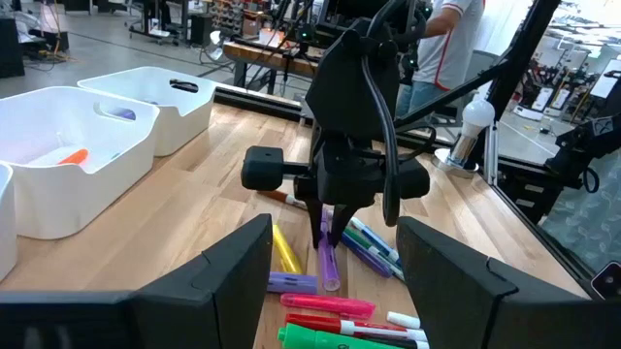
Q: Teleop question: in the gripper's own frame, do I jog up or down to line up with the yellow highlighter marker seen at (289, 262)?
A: down
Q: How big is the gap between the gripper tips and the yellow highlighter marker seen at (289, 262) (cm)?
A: 22.4
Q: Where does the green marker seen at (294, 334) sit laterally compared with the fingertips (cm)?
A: 2.4 left
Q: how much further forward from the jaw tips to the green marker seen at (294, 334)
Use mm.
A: 89
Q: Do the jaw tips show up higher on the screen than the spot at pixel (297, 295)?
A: yes
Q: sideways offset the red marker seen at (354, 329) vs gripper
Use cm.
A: 2.5 right
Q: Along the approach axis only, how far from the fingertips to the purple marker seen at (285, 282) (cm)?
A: 14.2
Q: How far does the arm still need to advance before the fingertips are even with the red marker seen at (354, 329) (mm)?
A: 108
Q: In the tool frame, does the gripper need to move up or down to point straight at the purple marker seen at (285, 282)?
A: down
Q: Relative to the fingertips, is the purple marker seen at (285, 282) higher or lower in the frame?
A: lower
